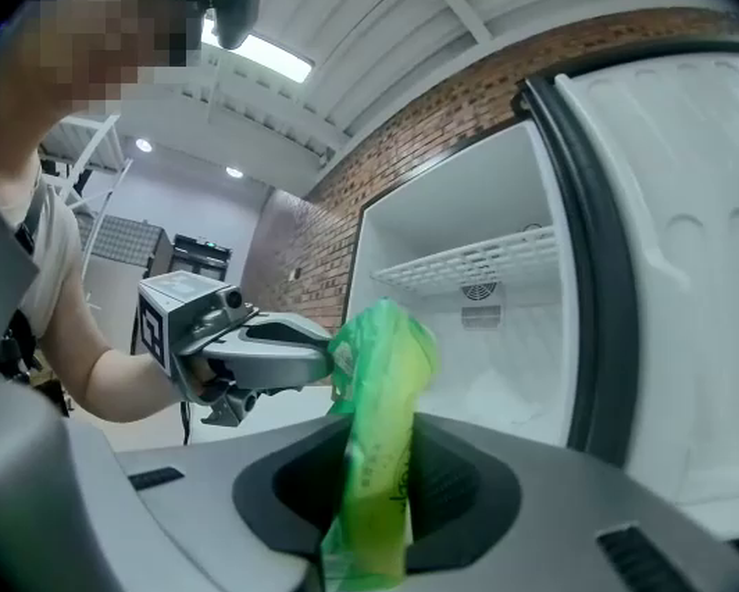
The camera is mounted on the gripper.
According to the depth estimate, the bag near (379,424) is 9.1 cm from the camera.
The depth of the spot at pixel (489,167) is 27.2 cm.
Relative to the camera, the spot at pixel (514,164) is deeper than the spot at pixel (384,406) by 15.4 cm.
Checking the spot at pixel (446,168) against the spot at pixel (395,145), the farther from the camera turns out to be the spot at pixel (395,145).
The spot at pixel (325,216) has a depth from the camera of 164.7 cm.
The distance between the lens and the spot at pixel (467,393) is 36.7 cm.
